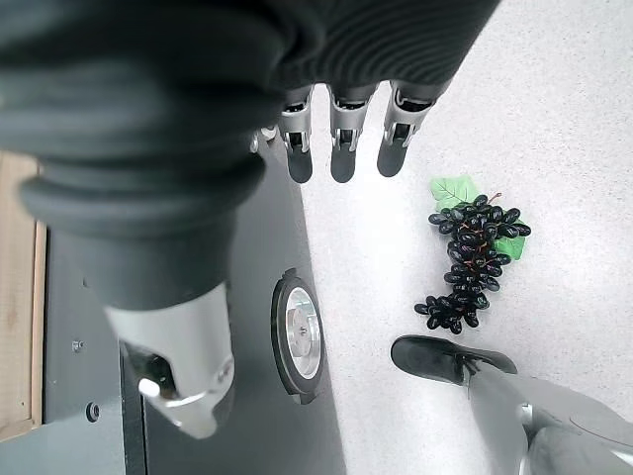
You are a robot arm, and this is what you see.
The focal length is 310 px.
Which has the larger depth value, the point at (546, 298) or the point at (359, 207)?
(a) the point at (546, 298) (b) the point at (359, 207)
b
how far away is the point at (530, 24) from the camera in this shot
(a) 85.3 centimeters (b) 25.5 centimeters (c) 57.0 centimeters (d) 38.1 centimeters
c
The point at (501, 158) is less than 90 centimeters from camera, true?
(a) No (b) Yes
b
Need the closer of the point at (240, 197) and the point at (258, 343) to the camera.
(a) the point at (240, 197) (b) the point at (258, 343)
a
